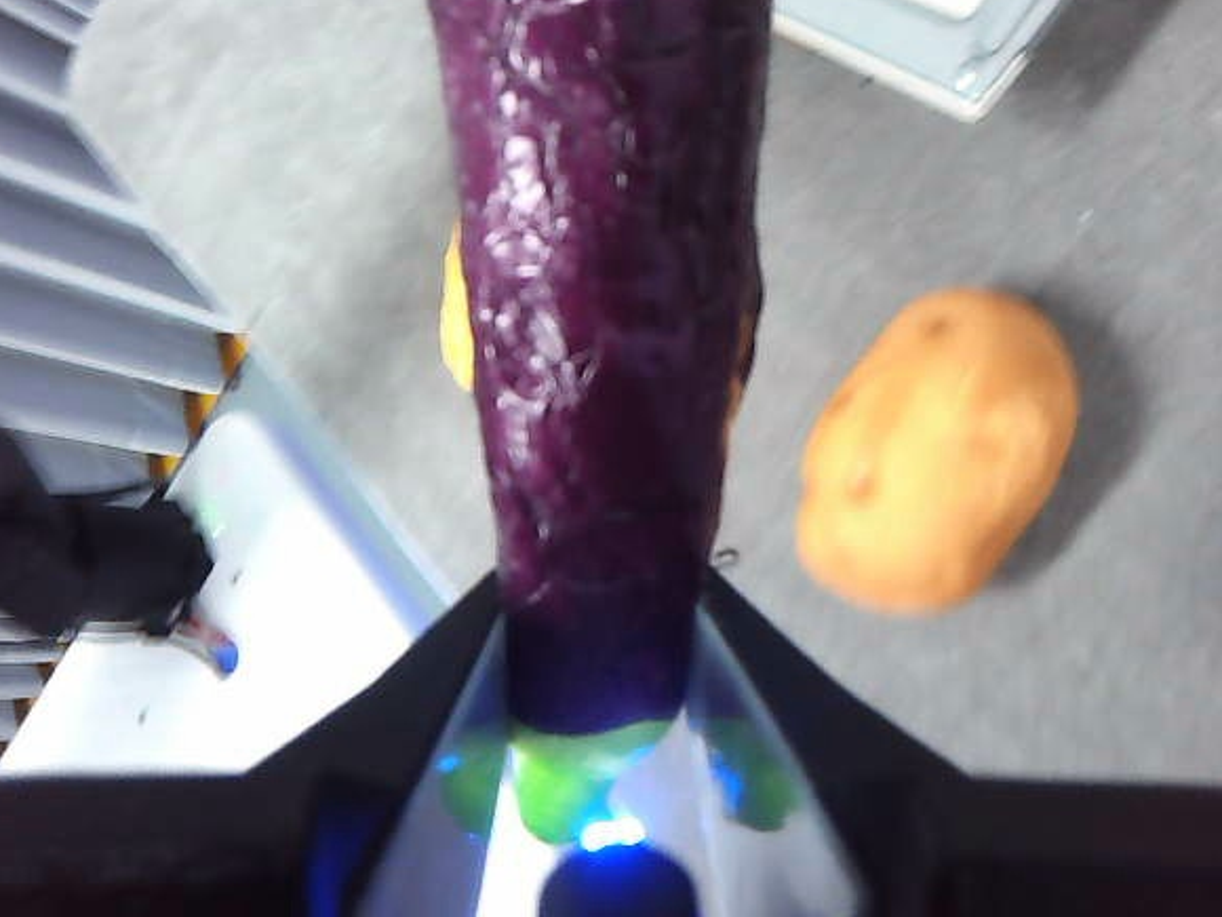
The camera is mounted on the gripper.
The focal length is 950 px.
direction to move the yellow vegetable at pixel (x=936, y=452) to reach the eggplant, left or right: left
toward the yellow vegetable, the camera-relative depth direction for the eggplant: farther
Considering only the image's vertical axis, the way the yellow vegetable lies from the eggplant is down.
